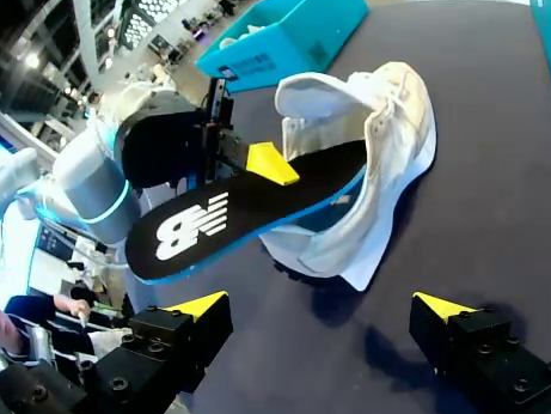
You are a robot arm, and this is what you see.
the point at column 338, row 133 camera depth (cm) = 22.2
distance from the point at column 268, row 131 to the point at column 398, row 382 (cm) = 43.7
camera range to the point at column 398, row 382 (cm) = 16.9
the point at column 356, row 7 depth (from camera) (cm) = 43.1
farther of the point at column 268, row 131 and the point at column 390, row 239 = point at column 268, row 131
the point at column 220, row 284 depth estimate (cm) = 36.9
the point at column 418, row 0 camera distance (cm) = 37.6
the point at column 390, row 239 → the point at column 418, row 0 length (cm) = 59.0
